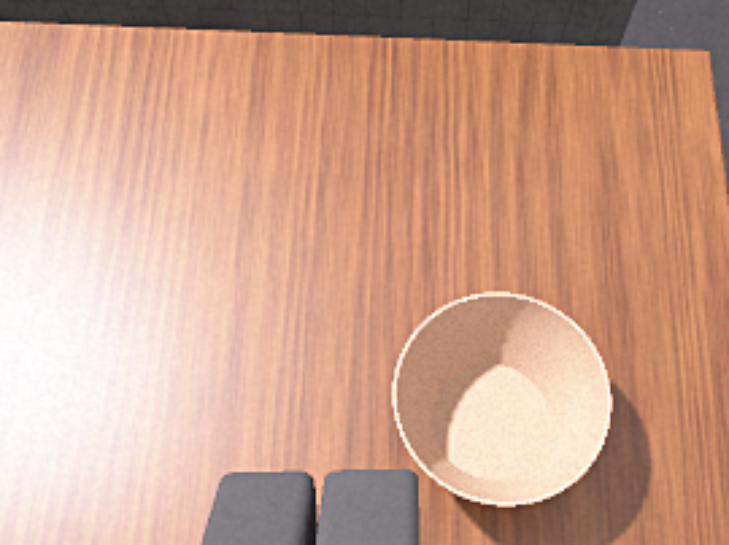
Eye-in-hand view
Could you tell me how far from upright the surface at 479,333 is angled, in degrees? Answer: roughly 25 deg
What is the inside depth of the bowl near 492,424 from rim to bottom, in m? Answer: roughly 0.046 meters
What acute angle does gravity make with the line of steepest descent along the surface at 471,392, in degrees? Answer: roughly 90 deg
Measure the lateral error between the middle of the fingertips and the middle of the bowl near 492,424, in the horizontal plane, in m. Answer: roughly 0.117 meters
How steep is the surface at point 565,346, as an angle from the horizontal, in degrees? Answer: roughly 71 deg
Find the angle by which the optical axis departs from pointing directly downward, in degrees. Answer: roughly 23 deg
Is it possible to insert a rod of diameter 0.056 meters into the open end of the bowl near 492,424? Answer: yes
